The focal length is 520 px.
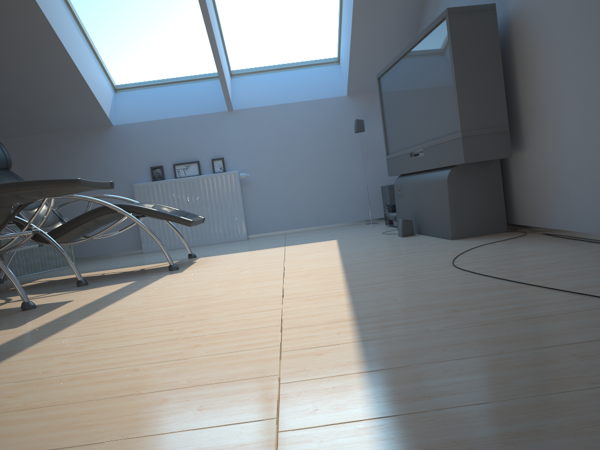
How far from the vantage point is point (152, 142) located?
599 centimetres

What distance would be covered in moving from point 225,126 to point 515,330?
199 inches

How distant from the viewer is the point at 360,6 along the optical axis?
4.85 meters

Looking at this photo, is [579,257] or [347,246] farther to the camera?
[347,246]

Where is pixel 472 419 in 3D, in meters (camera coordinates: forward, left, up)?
(0.92, -0.30, -0.34)

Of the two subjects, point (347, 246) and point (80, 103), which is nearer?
point (347, 246)

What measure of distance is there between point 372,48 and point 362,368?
4704 millimetres

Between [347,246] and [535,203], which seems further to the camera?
[347,246]

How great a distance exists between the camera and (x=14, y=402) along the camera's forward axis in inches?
52.4

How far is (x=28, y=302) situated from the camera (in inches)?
113

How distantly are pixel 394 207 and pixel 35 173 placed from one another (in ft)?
13.4

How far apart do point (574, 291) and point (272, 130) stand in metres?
4.67

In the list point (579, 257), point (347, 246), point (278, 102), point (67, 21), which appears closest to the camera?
point (579, 257)

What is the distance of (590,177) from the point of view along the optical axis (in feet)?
8.59

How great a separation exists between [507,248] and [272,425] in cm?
219

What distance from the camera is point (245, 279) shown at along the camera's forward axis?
9.66ft

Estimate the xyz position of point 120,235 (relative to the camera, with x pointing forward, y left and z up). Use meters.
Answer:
(6.05, 2.08, -0.12)

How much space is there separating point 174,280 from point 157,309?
2.94ft

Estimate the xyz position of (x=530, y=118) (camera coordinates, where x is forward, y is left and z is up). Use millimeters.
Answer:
(3155, -1400, 649)

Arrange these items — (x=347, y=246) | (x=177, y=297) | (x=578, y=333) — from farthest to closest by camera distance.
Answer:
1. (x=347, y=246)
2. (x=177, y=297)
3. (x=578, y=333)

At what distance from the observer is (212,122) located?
19.7 ft

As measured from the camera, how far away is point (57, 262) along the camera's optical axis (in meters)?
5.29

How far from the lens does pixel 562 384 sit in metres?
1.01
